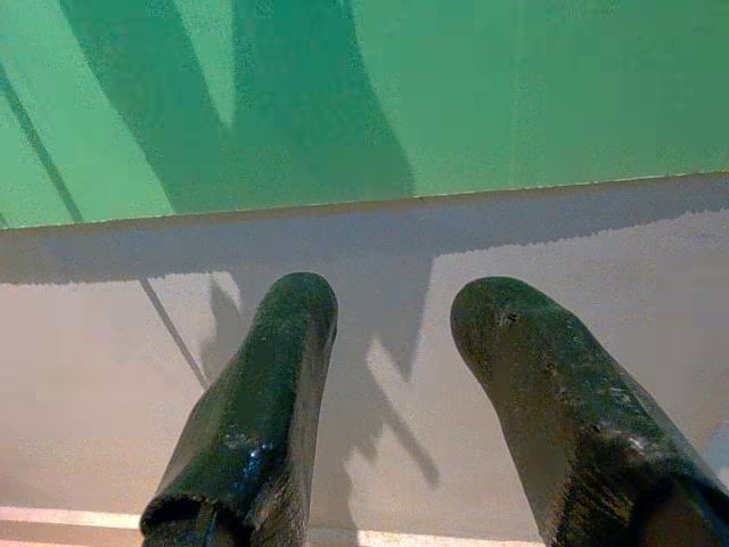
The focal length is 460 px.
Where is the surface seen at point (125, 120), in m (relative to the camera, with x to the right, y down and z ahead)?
(-0.122, -0.076, 0.234)

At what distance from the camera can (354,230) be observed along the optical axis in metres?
0.278

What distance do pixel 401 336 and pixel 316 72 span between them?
0.195 meters

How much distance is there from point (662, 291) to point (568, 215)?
0.089 m

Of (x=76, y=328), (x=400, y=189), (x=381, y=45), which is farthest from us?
(x=76, y=328)

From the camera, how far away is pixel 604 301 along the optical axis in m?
0.294

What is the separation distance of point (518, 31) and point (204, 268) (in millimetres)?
234

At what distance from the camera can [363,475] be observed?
1.633 ft

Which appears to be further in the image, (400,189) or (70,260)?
(70,260)

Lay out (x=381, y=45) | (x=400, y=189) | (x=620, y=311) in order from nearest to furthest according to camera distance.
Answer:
(x=381, y=45)
(x=400, y=189)
(x=620, y=311)

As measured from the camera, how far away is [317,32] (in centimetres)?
19.8

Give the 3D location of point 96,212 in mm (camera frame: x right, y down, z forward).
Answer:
(-161, -34, 275)

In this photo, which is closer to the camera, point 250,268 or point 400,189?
point 400,189

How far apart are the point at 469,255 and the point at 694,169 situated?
12.0 cm

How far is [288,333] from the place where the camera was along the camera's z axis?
0.074 m

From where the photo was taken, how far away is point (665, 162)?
22.0 centimetres

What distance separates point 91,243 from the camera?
0.308 metres

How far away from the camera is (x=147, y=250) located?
0.307 metres

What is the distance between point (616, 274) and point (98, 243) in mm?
334

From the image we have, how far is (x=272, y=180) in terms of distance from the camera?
24.9 cm

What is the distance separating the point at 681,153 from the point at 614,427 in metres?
0.212

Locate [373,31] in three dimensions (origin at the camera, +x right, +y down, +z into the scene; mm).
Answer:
(4, -101, 196)

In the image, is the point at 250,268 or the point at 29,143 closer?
the point at 29,143
